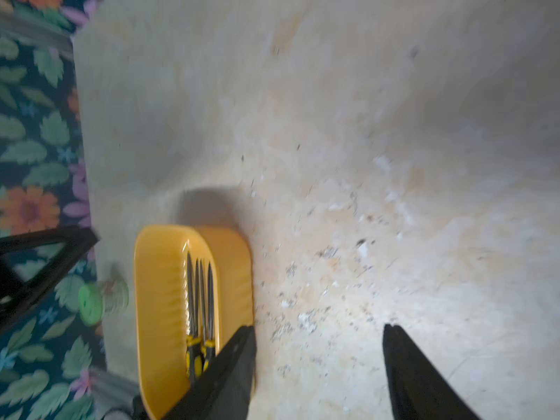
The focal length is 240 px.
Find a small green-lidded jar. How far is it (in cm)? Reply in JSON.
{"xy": [102, 296], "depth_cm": 41.4}
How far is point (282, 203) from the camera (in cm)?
27.6
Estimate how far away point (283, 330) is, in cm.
28.3
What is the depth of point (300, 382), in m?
0.274
